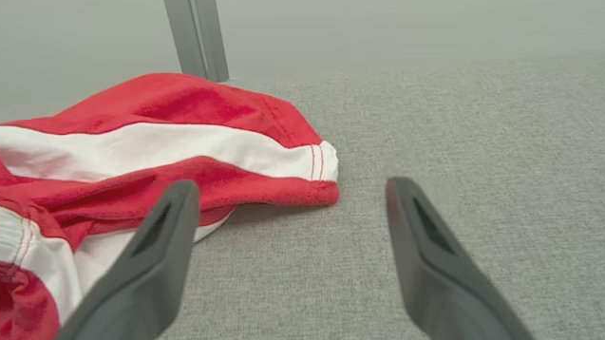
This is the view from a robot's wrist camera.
(1) Work out whether pixel (444, 275) or pixel (571, 33) is the more distant one.
Solution: pixel (571, 33)
(2) whether pixel (557, 123) is farther from the viewer than pixel (87, 27)
Write 1 for yes and 0 for no.
Solution: 0
(3) Give an estimate of the distance between pixel (229, 21) and pixel (212, 104). Use cm. Round it.
Solution: 44 centimetres
